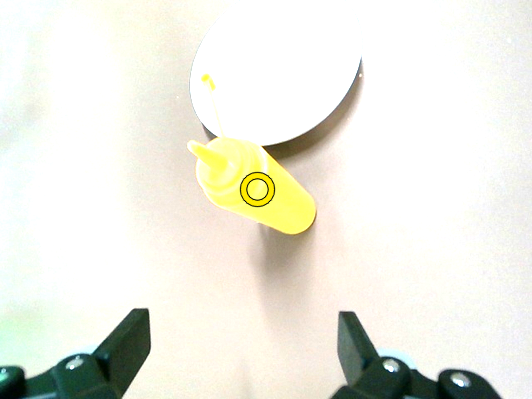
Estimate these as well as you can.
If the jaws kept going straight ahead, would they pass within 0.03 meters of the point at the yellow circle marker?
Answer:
Nope.
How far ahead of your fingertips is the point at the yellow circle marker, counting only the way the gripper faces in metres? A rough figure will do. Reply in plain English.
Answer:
Close to 0.04 meters.
